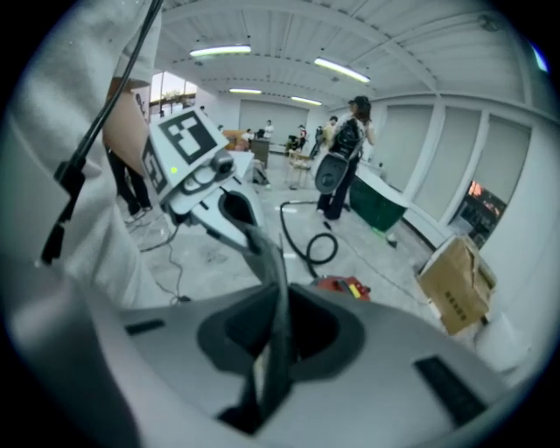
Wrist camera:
(1) Quick one: depth of the surface at (386, 146) (feet)? Round it. Just the number.
Solution: 9
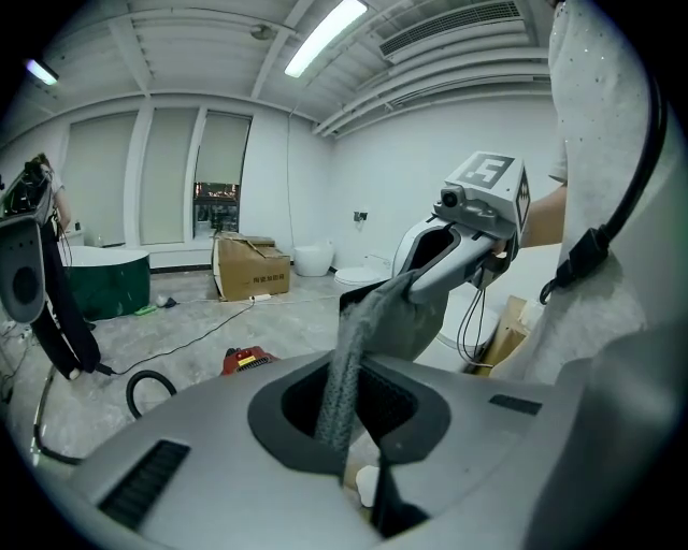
(2) Quick one: depth of the surface at (411, 221) (feet)? Round it. Just the number.
Solution: 6
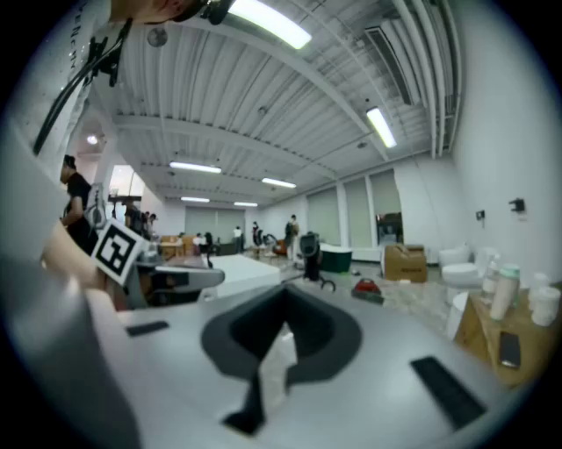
(3) Quick one: depth of the surface at (339, 267) (feet)? Round it. Just the number.
Solution: 9
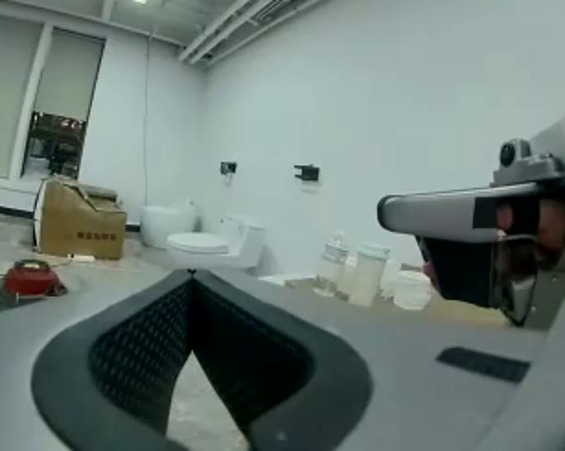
(4) Quick one: depth of the surface at (102, 183) (feet)? Round it. Just the number.
Solution: 10
